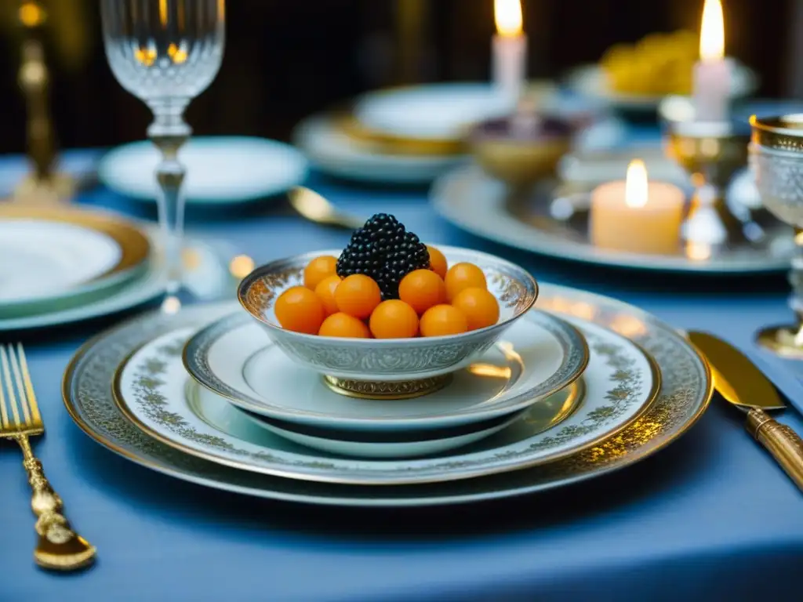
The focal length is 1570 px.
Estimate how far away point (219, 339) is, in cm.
79.3
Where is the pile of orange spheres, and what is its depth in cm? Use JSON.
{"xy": [395, 316], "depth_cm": 73.1}
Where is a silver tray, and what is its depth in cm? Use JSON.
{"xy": [572, 226], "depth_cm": 110.4}
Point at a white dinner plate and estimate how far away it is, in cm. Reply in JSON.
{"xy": [578, 466], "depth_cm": 68.2}
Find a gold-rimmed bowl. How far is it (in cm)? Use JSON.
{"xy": [387, 355], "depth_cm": 71.2}
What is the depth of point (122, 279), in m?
0.932
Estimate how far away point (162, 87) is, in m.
0.957
